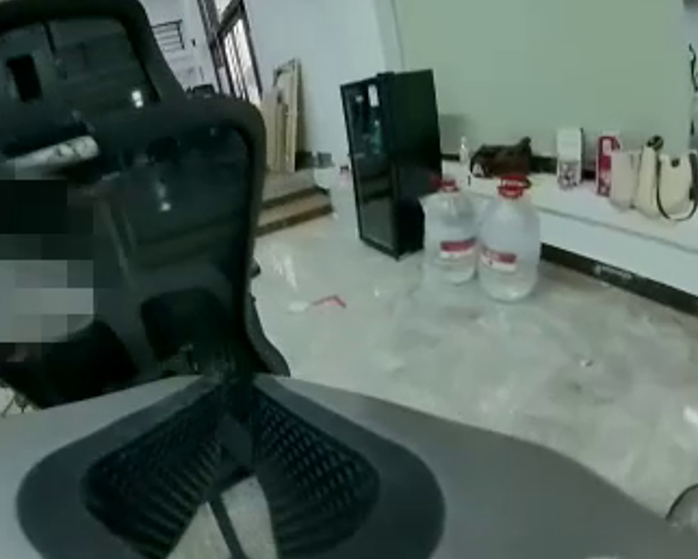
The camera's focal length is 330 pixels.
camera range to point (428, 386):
1.26 m
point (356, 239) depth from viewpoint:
2.40 m
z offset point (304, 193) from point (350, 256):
0.86 m
